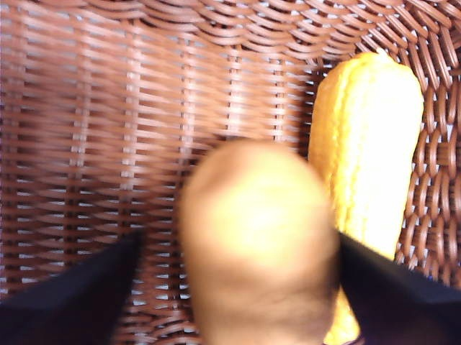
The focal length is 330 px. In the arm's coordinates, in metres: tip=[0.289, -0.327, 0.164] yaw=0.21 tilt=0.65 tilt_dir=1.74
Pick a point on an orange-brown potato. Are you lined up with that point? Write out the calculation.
Orange-brown potato: at (259, 245)
Going straight down, the gripper lands at: (235, 238)
Offset right in the image: about 0.006 m
Offset up in the image: about -0.005 m
Image right, in the arm's axes = (cos(yaw), sin(yaw)) = (cos(0.21), sin(0.21)) = (0.978, 0.208)
Image up, in the arm's axes = (-sin(yaw), cos(yaw)) = (-0.208, 0.978)
Move = offset right * image right + offset up * image up = 0.006 * (0.978, 0.208) + (-0.005) * (-0.208, 0.978) = (0.007, -0.004) m
Goal = tip + move = (0.289, -0.327) + (0.007, -0.004) = (0.296, -0.331) m
Length of the move = sqrt(0.007^2 + (-0.004)^2) = 0.008 m
Lined up (within 0.02 m)? 0.008 < 0.02, so yes
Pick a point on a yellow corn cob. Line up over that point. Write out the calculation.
Yellow corn cob: at (371, 144)
Going straight down, the gripper lands at: (235, 238)
Offset right in the image: about 0.051 m
Offset up in the image: about 0.033 m
Image right, in the arm's axes = (cos(yaw), sin(yaw)) = (cos(0.21), sin(0.21)) = (0.978, 0.208)
Image up, in the arm's axes = (-sin(yaw), cos(yaw)) = (-0.208, 0.978)
Move = offset right * image right + offset up * image up = 0.051 * (0.978, 0.208) + 0.033 * (-0.208, 0.978) = (0.043, 0.043) m
Goal = tip + move = (0.289, -0.327) + (0.043, 0.043) = (0.332, -0.284) m
Length of the move = sqrt(0.043^2 + 0.043^2) = 0.061 m
Lined up already (within 0.02 m)? 0.061 >= 0.02, so no
